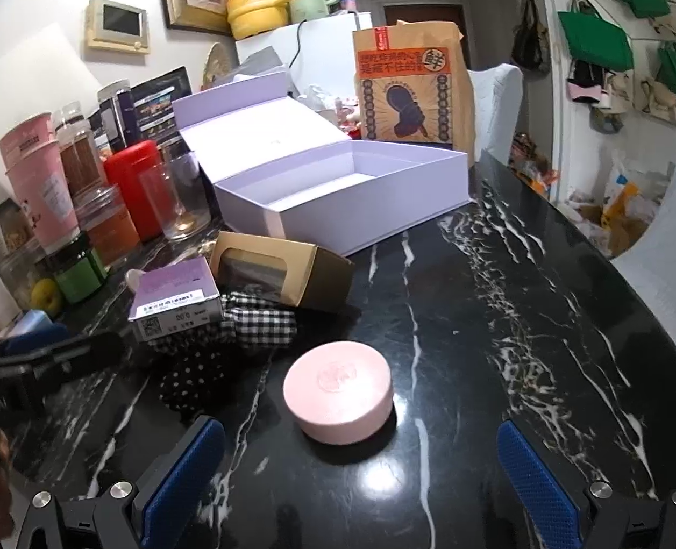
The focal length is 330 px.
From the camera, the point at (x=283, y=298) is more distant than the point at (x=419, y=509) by 9 centimeters.
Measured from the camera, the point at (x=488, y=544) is 8 centimeters away.
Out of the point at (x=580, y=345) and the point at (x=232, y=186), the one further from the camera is the point at (x=232, y=186).
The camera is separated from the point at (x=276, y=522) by 11 centimeters.
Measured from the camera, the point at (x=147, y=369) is 21 centimeters away.
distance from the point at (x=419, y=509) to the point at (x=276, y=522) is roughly 6 centimeters
